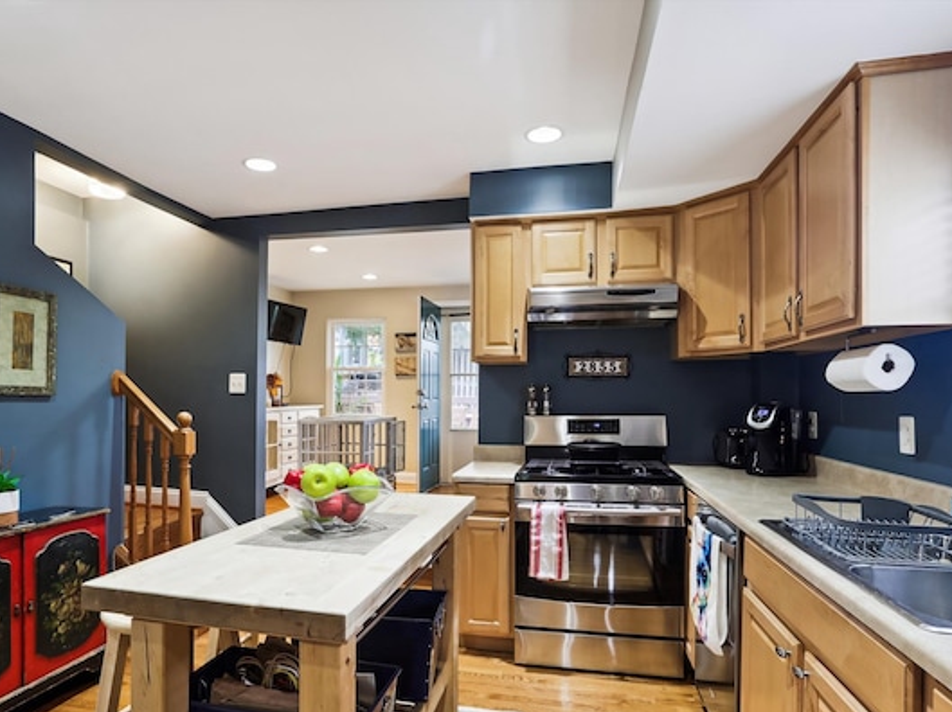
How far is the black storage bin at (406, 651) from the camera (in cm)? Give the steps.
Endpoints: (415, 588), (415, 703)
Actual span: about 33.2 cm
Span in the image = 703 - 588 = 115 px
Focal length: about 600 px
Distance from the camera = focal length * actual span / span in the image = 600 * 33.2 / 115 = 173.2 cm
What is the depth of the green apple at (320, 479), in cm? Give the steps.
Endpoints: (300, 481), (336, 481)
Actual span: about 9.1 cm
Span in the image = 336 - 300 = 36 px
Distance from the camera = focal length * actual span / span in the image = 600 * 9.1 / 36 = 151.7 cm
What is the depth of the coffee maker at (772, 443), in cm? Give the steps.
Endpoints: (776, 402), (776, 475)
Actual span: about 33.0 cm
Span in the image = 475 - 402 = 73 px
Distance from the camera = focal length * actual span / span in the image = 600 * 33.0 / 73 = 271.2 cm
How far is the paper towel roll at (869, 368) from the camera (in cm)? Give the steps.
Endpoints: (824, 371), (915, 367)
Actual span: about 26.8 cm
Span in the image = sqrt((915 - 824)^2 + (371 - 367)^2) = 91 px
Distance from the camera = focal length * actual span / span in the image = 600 * 26.8 / 91 = 176.7 cm
